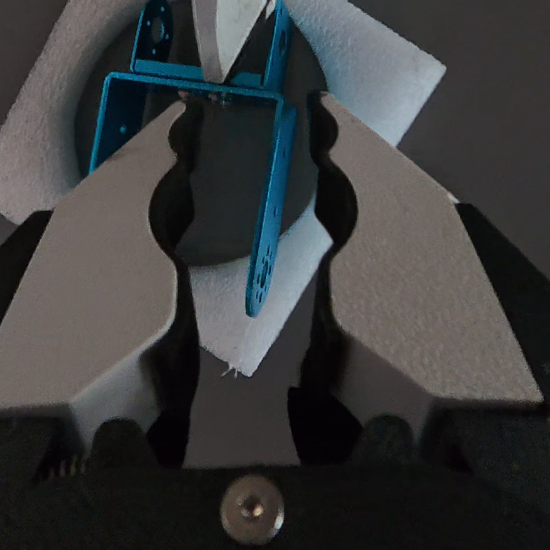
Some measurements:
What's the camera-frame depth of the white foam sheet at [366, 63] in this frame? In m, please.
Close to 0.151 m.
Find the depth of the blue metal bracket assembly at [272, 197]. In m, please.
0.141 m or so.
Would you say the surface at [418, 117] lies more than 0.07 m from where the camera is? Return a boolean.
True
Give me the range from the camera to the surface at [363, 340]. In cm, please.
Maybe 7.5 cm.
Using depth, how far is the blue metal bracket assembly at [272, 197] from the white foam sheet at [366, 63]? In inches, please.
~2.1 in
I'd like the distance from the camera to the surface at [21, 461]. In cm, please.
It's roughly 6.4 cm from the lens.
